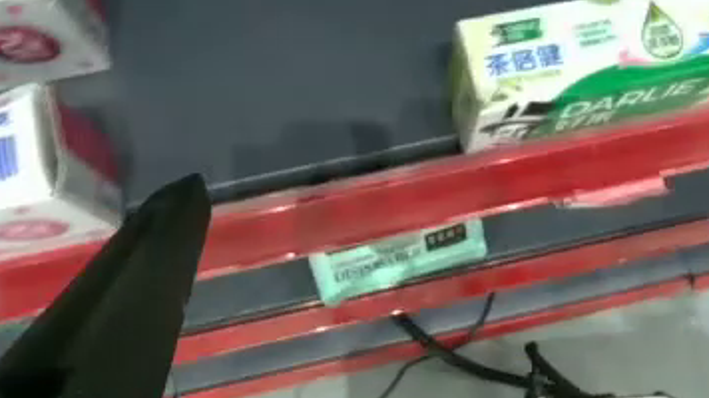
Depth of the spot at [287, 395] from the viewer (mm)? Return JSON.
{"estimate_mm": 1134}

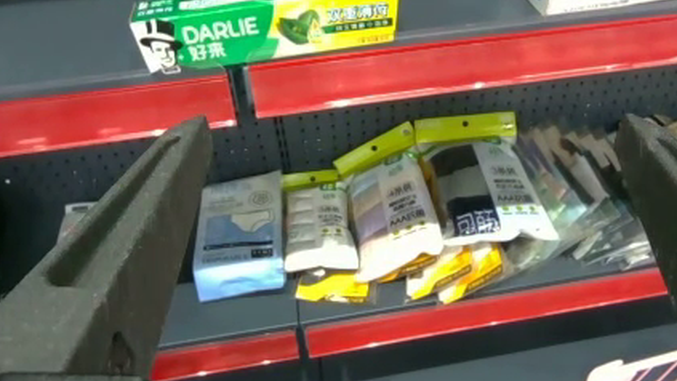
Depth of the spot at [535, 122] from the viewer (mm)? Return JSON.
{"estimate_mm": 864}

